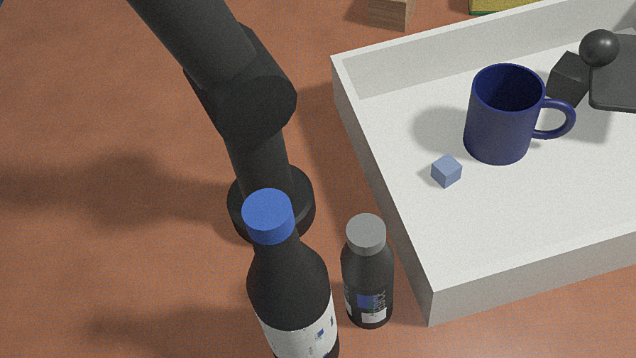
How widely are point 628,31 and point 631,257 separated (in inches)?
13.37

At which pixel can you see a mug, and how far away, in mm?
(508, 129), 579 mm

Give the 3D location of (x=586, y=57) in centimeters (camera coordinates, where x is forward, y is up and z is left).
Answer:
(61.7, 12.9, -28.5)

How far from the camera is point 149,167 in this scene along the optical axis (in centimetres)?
67.3

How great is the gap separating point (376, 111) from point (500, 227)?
20.2cm

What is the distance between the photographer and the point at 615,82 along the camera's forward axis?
0.61 m

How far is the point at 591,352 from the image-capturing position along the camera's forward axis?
19.90 inches

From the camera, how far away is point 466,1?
79.9cm

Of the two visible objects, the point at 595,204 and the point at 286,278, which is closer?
the point at 286,278

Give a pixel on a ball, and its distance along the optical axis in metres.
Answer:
[599, 47], 0.604 metres

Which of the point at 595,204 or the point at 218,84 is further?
the point at 595,204

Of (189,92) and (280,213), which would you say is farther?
(189,92)

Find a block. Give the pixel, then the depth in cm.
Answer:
(568, 79), 64.3 cm

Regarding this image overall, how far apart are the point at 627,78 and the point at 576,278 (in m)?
0.23

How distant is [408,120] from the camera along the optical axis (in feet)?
2.22

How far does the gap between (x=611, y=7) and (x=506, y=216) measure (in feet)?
1.02

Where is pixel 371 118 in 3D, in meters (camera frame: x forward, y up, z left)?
(0.684, 0.071, -0.063)

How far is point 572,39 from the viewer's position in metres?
0.72

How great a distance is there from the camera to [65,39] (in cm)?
82.8

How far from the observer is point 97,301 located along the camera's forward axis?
0.58 metres
